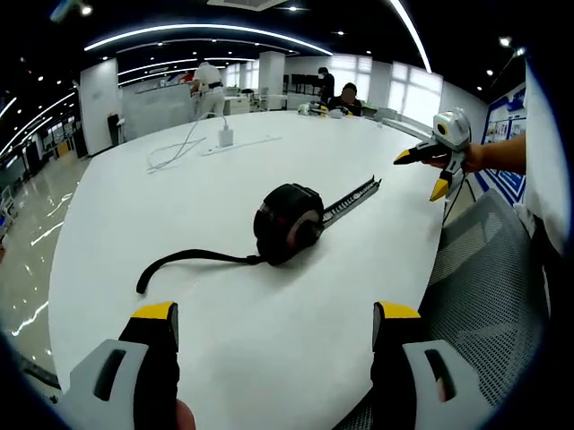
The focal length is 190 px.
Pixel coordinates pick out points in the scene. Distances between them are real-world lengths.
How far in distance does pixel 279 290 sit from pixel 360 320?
96 mm

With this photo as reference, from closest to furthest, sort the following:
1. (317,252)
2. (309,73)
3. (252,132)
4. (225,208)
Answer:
(317,252) < (225,208) < (252,132) < (309,73)

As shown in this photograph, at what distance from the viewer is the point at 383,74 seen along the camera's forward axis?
3.49m

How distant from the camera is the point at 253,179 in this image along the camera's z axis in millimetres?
384

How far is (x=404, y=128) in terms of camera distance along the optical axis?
2642 millimetres

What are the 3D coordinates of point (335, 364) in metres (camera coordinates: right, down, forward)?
(0.051, 0.137, 0.133)

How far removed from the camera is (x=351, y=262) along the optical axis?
9.17 inches

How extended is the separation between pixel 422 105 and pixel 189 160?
541.2cm

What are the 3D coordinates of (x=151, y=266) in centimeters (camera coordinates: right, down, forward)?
(-16.5, 6.2, 19.3)

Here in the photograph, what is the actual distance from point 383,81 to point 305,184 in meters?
5.55

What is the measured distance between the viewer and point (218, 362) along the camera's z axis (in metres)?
0.13

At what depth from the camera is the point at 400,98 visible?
3522mm

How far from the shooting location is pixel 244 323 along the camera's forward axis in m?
0.16

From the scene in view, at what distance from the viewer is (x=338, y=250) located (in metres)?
0.25

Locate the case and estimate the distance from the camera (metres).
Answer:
(287, 223), 0.185 metres

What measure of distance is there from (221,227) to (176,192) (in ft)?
0.51

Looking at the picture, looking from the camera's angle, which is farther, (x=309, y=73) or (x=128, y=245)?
(x=309, y=73)

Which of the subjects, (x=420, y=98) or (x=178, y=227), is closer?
(x=178, y=227)
